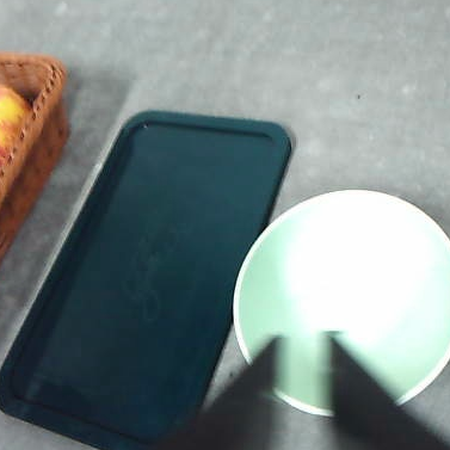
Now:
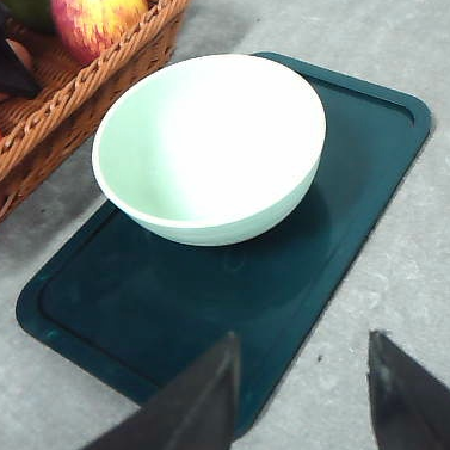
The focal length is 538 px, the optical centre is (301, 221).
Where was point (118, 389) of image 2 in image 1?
[85, 442]
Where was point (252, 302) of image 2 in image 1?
[171, 342]
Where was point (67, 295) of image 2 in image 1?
[30, 375]
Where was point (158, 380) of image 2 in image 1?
[111, 425]
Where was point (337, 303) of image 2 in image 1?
[237, 324]
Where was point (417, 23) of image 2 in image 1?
[268, 43]
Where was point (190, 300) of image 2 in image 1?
[124, 353]
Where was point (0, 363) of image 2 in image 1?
out of view
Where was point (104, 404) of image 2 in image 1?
out of view
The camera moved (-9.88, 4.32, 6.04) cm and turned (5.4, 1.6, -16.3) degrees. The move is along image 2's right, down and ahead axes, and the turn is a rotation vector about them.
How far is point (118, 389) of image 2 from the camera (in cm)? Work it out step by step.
Same point in image 1: (85, 442)
Lens distortion: small
Corrected for the turn = (85, 442) rotated by (-5.4, -1.6, 16.3) degrees = (-5, 430)
Shift in x = -5 - 118 = -123 px
Pixels from centre = -5 - 301 = -306 px
Depth = (focal length · move right - pixels from centre · move ahead) / shift = (538 · (-9.88) - (-306) · 6.04) / (-123) = (-5315.44 - (-1848.24)) / (-123) = -3467.2 / (-123) = 28.2 cm
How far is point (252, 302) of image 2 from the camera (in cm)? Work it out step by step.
Same point in image 1: (171, 342)
Lens distortion: small
Corrected for the turn = (171, 342) rotated by (-5.4, -1.6, 16.3) degrees = (115, 352)
Shift in x = 115 - 252 = -137 px
Pixels from centre = 115 - 301 = -186 px
Depth = (focal length · move right - pixels from centre · move ahead) / shift = (538 · (-9.88) - (-186) · 6.04) / (-137) = (-5315.44 - (-1123.44)) / (-137) = -4192 / (-137) = 30.6 cm
